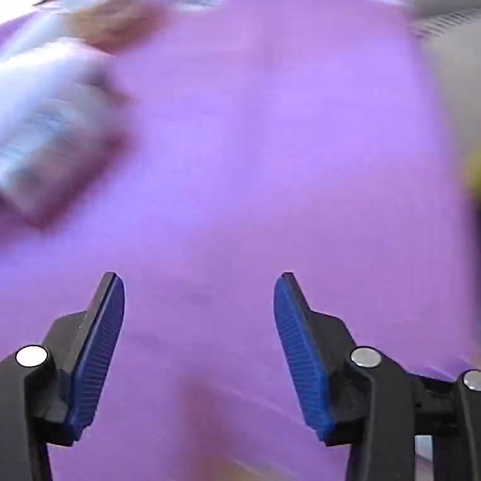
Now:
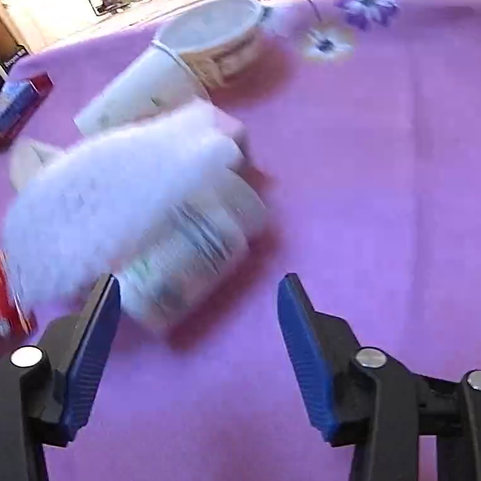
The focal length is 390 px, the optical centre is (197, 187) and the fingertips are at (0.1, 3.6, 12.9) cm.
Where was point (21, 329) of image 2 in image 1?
out of view
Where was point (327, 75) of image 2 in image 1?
[196, 22]
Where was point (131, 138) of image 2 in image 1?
[12, 66]
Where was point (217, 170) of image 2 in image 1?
[70, 82]
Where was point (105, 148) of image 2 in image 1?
out of view
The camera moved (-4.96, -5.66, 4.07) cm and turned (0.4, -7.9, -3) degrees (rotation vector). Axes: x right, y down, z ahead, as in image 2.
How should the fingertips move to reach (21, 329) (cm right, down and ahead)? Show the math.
Same point in image 1: out of view, so can't triangulate
Depth ≈ 21.8 cm
Right of the camera ≈ -11.2 cm
Down from the camera ≈ 9.1 cm
From the fingertips = (right, down, depth) - fingertips = (-11.2, 9.1, 21.8) - (0.1, 3.6, 12.9) = (-11.3, 5.5, 8.9) cm
Would the fingertips close on that exact spot? no
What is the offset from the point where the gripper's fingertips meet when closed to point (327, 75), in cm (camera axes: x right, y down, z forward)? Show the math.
Same point in image 1: (196, 22)
Lens distortion: too large to triangulate
Depth ≈ 28.3 cm
Right of the camera ≈ 10.1 cm
Down from the camera ≈ -8.7 cm
From the fingertips = (right, down, depth) - fingertips = (10.1, -8.7, 28.3) - (0.1, 3.6, 12.9) = (10.0, -12.3, 15.4) cm
Would the fingertips close on that exact spot? no
